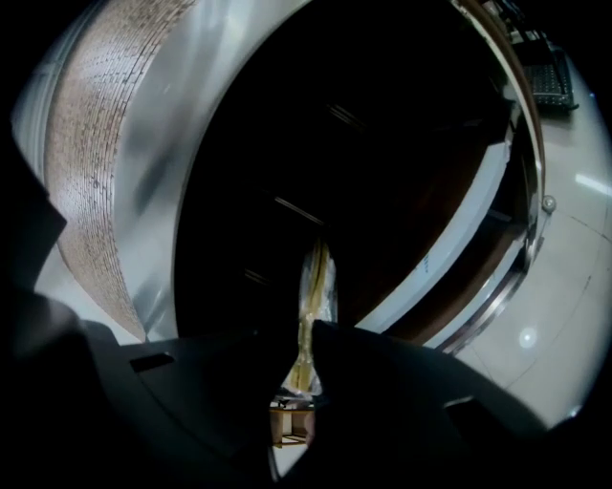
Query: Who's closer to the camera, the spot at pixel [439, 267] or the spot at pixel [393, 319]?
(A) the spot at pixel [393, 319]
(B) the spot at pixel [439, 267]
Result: B
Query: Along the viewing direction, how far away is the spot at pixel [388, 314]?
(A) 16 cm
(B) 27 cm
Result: A
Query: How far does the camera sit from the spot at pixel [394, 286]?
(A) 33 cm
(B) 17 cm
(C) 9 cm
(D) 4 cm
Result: B
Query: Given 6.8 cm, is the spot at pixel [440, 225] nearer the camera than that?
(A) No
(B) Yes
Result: A
